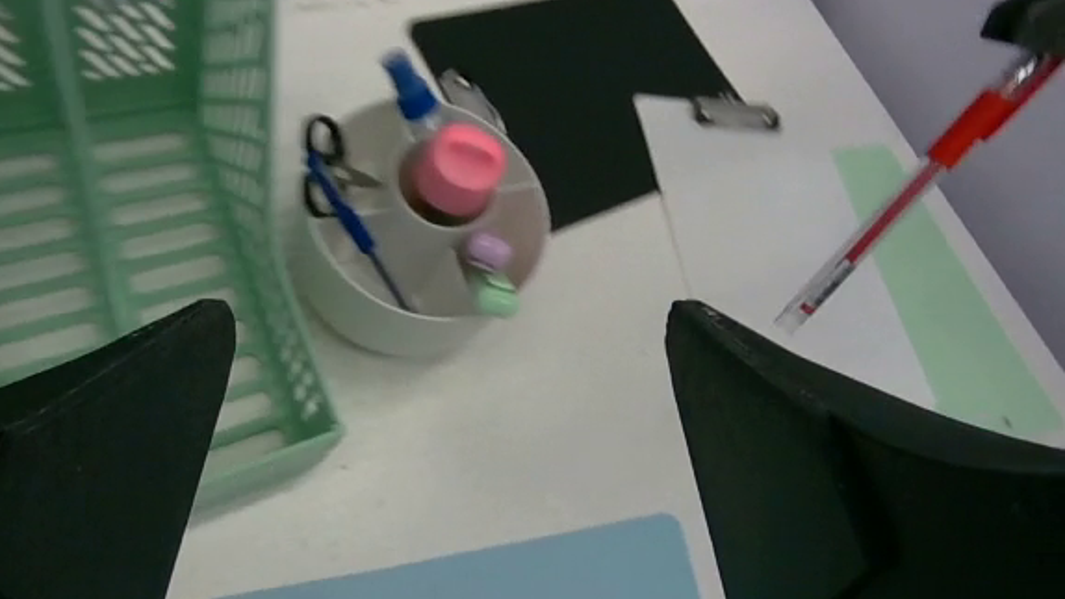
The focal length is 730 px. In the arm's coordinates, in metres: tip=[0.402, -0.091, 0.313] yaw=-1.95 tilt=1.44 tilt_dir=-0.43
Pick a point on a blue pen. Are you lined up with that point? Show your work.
Blue pen: pixel (316, 167)
Going straight down, the gripper lands at: (279, 538)
Gap right in the picture ~ -0.016 m (as if seen from straight overhead; perspective puts the point's pixel right of the landing spot)
Gap up in the picture ~ 0.158 m
Picture right, in the arm's axes = (cos(yaw), sin(yaw)) = (cos(-1.95), sin(-1.95)) = (-0.370, -0.929)
Picture up, in the arm's axes = (-sin(yaw), cos(yaw)) = (0.929, -0.370)
Move = gap right * picture right + gap up * picture up = -0.016 * (-0.370, -0.929) + 0.158 * (0.929, -0.370) = (0.153, -0.044) m
New position = tip + move = (0.402, -0.091) + (0.153, -0.044) = (0.555, -0.135) m
Distance to move = sqrt(0.153**2 + (-0.044)**2) = 0.159 m
Lined up (within 0.02 m)? 0.159 >= 0.02, so no
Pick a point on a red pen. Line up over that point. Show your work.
Red pen: pixel (1000, 99)
Going straight down, the gripper lands at: (279, 538)
Gap right in the picture ~ 0.191 m
Gap up in the picture ~ 0.101 m
Picture right, in the arm's axes = (cos(yaw), sin(yaw)) = (cos(-1.95), sin(-1.95)) = (-0.370, -0.929)
Picture up, in the arm's axes = (-sin(yaw), cos(yaw)) = (0.929, -0.370)
Move = gap right * picture right + gap up * picture up = 0.191 * (-0.370, -0.929) + 0.101 * (0.929, -0.370) = (0.023, -0.215) m
New position = tip + move = (0.402, -0.091) + (0.023, -0.215) = (0.425, -0.306) m
Distance to move = sqrt(0.023**2 + (-0.215)**2) = 0.216 m
Lined up before the move (within 0.02 m)? 0.216 >= 0.02, so no
